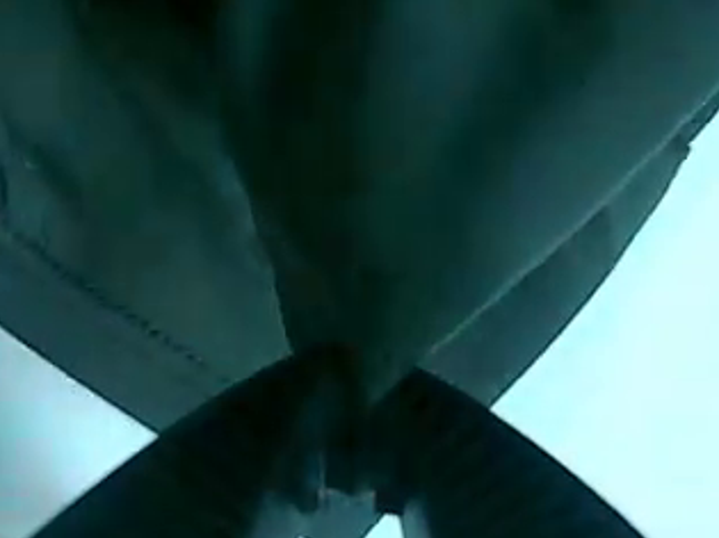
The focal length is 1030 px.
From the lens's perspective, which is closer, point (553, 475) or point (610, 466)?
point (553, 475)

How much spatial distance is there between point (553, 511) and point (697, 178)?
0.100 meters

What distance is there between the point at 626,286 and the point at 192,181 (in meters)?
0.082

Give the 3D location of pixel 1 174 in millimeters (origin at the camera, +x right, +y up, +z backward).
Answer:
(-59, 16, -173)

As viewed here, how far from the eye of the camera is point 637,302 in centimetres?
19.5

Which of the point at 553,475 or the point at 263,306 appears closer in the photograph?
the point at 553,475

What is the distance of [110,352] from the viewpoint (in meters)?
0.189

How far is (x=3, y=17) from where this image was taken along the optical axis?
158 mm

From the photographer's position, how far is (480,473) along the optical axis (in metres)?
0.113

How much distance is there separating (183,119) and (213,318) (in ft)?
0.117

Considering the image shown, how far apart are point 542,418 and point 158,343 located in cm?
7.5

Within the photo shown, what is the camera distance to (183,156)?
0.169 metres

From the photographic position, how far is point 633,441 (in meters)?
0.206

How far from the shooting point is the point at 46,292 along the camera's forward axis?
18.5cm

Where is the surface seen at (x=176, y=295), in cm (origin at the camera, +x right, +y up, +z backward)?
(-3.1, -0.4, -17.9)

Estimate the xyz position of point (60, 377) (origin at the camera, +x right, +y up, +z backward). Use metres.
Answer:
(-0.055, -0.020, -0.194)

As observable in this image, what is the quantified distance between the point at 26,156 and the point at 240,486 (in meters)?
0.085

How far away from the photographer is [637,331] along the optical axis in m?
0.197

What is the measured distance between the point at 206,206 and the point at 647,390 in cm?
9.3

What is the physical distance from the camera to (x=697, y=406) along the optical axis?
0.204m
